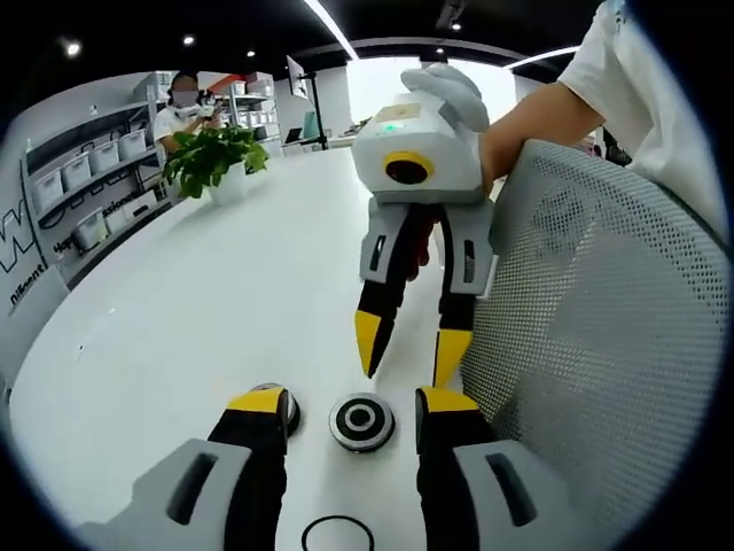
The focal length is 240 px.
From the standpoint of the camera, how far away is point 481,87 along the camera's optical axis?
12.301 ft

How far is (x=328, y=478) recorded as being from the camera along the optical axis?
4.67 inches

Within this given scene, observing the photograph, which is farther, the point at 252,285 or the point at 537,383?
the point at 252,285

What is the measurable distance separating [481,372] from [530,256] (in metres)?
0.11

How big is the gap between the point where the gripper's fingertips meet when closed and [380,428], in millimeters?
41

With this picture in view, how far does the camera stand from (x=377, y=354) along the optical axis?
17.3cm

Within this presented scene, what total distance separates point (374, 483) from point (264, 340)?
0.551ft

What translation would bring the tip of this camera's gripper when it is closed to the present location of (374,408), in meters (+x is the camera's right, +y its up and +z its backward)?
(0.005, -0.026, -0.029)

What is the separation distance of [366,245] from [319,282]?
0.432ft

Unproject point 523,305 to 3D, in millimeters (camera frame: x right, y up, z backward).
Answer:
(132, -22, -166)

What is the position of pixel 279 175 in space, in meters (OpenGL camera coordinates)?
(-0.375, 0.472, -0.989)

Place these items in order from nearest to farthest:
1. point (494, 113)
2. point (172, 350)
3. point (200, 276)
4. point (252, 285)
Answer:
point (172, 350)
point (252, 285)
point (200, 276)
point (494, 113)

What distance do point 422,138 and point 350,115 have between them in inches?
230.98

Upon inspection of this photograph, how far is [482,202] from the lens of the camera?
13.8cm

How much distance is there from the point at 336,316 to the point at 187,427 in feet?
0.62

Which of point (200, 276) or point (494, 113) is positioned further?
point (494, 113)

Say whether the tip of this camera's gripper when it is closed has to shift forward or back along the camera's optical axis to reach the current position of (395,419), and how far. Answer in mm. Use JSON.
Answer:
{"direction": "forward", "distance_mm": 34}

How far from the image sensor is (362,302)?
173 millimetres

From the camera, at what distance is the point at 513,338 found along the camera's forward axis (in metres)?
0.17

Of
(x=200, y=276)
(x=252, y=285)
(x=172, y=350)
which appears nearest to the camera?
(x=172, y=350)

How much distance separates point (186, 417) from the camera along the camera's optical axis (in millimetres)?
150

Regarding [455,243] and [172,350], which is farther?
[172,350]

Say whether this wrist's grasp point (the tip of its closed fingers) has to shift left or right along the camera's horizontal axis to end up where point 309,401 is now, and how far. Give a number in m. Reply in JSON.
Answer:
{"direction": "left", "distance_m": 0.045}

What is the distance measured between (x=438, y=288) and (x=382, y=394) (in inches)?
5.53

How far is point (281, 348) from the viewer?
215 mm

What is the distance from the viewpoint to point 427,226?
187 millimetres

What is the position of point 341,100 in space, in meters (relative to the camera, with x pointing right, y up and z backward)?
(-0.471, 4.095, -4.469)
